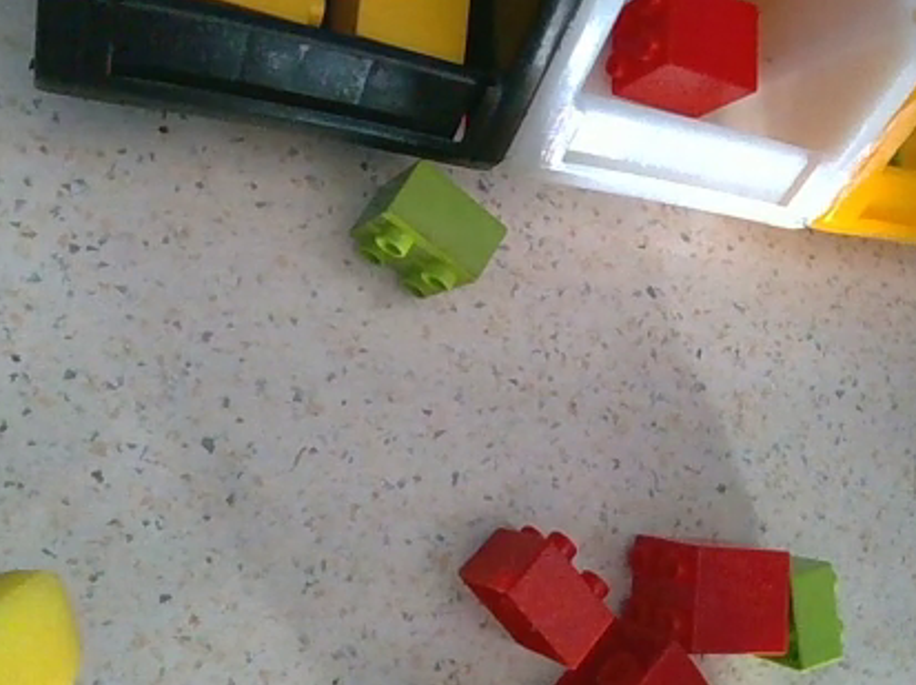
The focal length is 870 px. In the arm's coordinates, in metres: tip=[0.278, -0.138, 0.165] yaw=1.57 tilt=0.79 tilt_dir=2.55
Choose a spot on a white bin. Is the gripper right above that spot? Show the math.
White bin: pixel (710, 160)
Going straight down, the gripper lands at: (216, 512)
Offset right in the image ≈ 0.136 m
Offset up in the image ≈ 0.106 m
Image right, in the arm's axes = (cos(yaw), sin(yaw)) = (cos(1.57), sin(1.57)) = (0.001, 1.000)
Image up, in the arm's axes = (-sin(yaw), cos(yaw)) = (-1.000, 0.001)
Move = offset right × image right + offset up × image up = 0.136 × (0.001, 1.000) + 0.106 × (-1.000, 0.001) = (-0.106, 0.136) m
Goal = tip + move = (0.278, -0.138) + (-0.106, 0.136) = (0.172, -0.002) m
Length of the move = √((-0.106)² + 0.136²) = 0.172 m
Lined up (within 0.02 m)? 0.172 ≥ 0.02, so no
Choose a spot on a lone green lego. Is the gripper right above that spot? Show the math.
Lone green lego: pixel (429, 227)
Going straight down, the gripper lands at: (216, 512)
Offset right in the image ≈ 0.045 m
Offset up in the image ≈ 0.075 m
Image right, in the arm's axes = (cos(yaw), sin(yaw)) = (cos(1.57), sin(1.57)) = (0.001, 1.000)
Image up, in the arm's axes = (-sin(yaw), cos(yaw)) = (-1.000, 0.001)
Move = offset right × image right + offset up × image up = 0.045 × (0.001, 1.000) + 0.075 × (-1.000, 0.001) = (-0.075, 0.045) m
Goal = tip + move = (0.278, -0.138) + (-0.075, 0.045) = (0.203, -0.093) m
Length of the move = √((-0.075)² + 0.045²) = 0.087 m
Lined up (within 0.02 m)? 0.087 ≥ 0.02, so no
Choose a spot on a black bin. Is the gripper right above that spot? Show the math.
Black bin: pixel (245, 72)
Going straight down, the gripper lands at: (216, 512)
Offset right in the image ≈ -0.007 m (measured in the arm's xy plane; from this camera angle, the point appears right of the landing spot)
Offset up in the image ≈ 0.107 m
Image right, in the arm's axes = (cos(yaw), sin(yaw)) = (cos(1.57), sin(1.57)) = (0.001, 1.000)
Image up, in the arm's axes = (-sin(yaw), cos(yaw)) = (-1.000, 0.001)
Move = offset right × image right + offset up × image up = -0.007 × (0.001, 1.000) + 0.107 × (-1.000, 0.001) = (-0.107, -0.007) m
Goal = tip + move = (0.278, -0.138) + (-0.107, -0.007) = (0.171, -0.145) m
Length of the move = √((-0.107)² + (-0.007)²) = 0.107 m
Lined up (within 0.02 m)? 0.107 ≥ 0.02, so no
